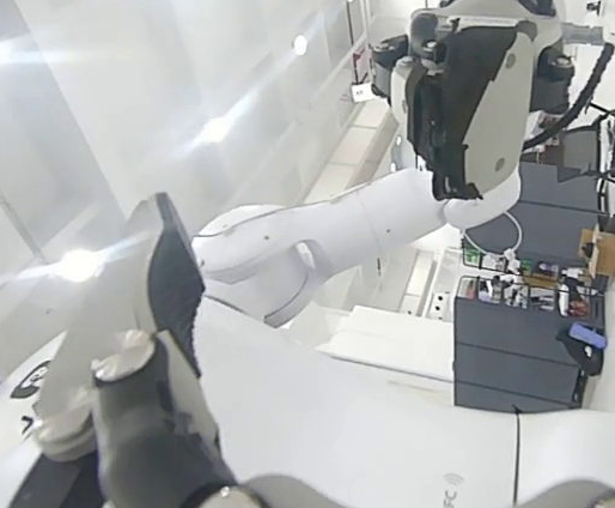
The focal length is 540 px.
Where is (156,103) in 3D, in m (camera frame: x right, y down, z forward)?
(-1.434, -1.540, 5.571)

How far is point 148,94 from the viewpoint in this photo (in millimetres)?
5456

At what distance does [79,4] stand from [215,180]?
2294 mm

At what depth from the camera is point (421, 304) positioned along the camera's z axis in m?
6.285

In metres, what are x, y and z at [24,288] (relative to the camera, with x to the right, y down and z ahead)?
(-2.234, 0.192, 5.215)

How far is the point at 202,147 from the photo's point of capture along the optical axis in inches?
242.63

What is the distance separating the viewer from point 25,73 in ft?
15.438

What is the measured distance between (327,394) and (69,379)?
1.152 ft

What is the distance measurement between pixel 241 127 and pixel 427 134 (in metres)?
6.578

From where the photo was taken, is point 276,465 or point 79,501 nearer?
point 79,501

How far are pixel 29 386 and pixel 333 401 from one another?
212mm

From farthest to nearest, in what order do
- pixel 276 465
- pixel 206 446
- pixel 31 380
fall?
pixel 31 380
pixel 276 465
pixel 206 446

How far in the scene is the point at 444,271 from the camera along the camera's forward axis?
626.6cm

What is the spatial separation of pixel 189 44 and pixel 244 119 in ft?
3.844

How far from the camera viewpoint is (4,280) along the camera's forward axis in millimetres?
5077

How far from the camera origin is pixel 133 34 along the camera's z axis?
5154 mm

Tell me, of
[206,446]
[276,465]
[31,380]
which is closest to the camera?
[206,446]

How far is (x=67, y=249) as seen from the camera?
5.387 m

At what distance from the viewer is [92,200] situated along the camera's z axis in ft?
17.858

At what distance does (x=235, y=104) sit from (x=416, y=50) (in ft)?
21.075

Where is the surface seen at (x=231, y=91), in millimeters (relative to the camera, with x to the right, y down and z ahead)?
(-820, -1906, 6250)

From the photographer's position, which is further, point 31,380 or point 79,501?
point 31,380
